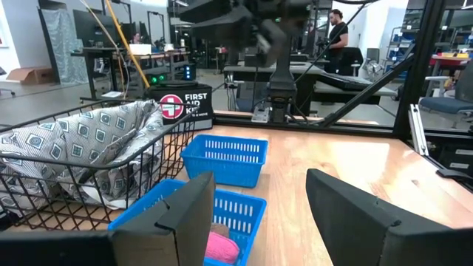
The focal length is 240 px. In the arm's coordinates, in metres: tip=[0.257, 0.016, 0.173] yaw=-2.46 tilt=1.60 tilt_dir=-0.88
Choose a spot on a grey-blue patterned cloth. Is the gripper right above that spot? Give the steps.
Grey-blue patterned cloth: pixel (80, 144)
Where the gripper would land: below the picture
Error right in the picture ~ -0.240 m
Error up in the picture ~ 0.227 m
Picture right, in the arm's axes = (cos(yaw), sin(yaw)) = (cos(-2.46), sin(-2.46)) = (-0.777, -0.630)
Picture up, in the arm's axes = (-sin(yaw), cos(yaw)) = (0.630, -0.777)
Move = error right * picture right + error up * picture up = -0.240 * (-0.777, -0.630) + 0.227 * (0.630, -0.777) = (0.329, -0.025) m
Target = tip + move = (0.257, 0.016) + (0.329, -0.025) = (0.586, -0.009) m
Length of the move = sqrt(0.329**2 + (-0.025)**2) = 0.330 m
Lined up (within 0.02 m)? 0.330 >= 0.02, so no
